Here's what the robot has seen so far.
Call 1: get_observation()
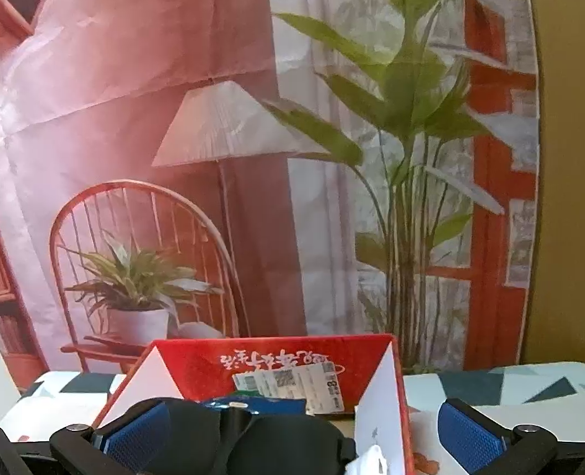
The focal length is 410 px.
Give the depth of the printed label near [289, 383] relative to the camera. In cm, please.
49.1 centimetres
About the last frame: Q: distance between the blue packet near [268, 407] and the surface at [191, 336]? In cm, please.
41.1 centimetres
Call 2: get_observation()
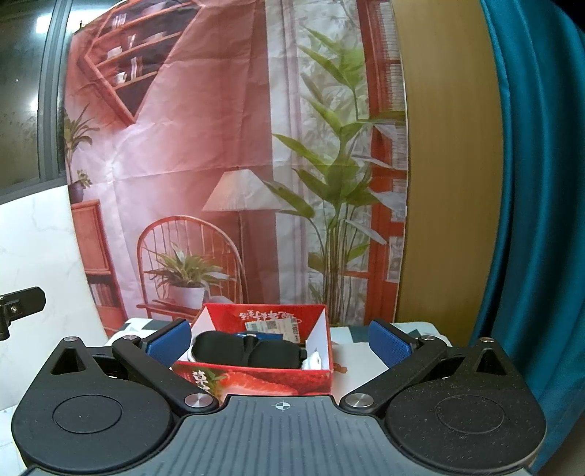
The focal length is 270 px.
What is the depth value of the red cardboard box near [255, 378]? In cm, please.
45.4 centimetres
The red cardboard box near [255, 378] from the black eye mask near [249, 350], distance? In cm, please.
8.6 centimetres
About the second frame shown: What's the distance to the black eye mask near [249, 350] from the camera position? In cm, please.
53.3 centimetres
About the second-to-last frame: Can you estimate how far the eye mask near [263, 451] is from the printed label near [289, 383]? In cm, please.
16.2 centimetres
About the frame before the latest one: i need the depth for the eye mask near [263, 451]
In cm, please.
33.1 centimetres
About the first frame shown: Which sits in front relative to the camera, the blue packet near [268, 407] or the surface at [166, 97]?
The blue packet near [268, 407]
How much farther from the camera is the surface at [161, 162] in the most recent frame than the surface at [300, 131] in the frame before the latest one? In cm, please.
17.3 centimetres
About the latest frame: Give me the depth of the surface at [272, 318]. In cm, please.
66.9 centimetres
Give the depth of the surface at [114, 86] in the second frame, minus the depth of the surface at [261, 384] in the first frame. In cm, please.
21.1 centimetres
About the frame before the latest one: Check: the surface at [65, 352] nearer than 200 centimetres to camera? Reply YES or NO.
YES
